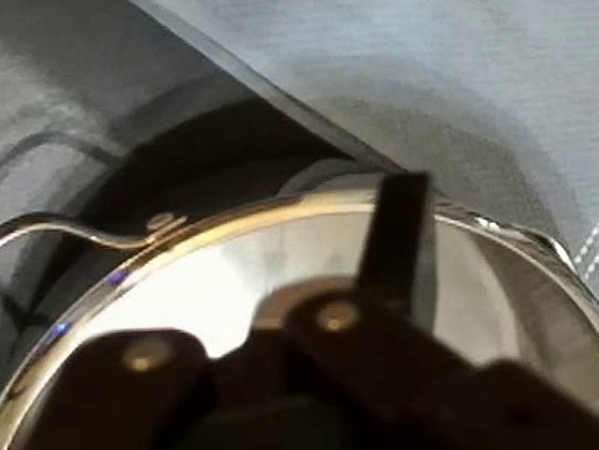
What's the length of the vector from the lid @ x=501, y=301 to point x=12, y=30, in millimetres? My estimate is 248 mm.
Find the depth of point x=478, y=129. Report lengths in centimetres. Maybe 49.8 cm.
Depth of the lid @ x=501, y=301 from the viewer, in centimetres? Maybe 52.1 cm.
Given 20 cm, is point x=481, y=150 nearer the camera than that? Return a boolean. false
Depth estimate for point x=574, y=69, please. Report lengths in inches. Close to 19.7 in.
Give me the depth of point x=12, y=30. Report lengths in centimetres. Its depth is about 46.5 cm.
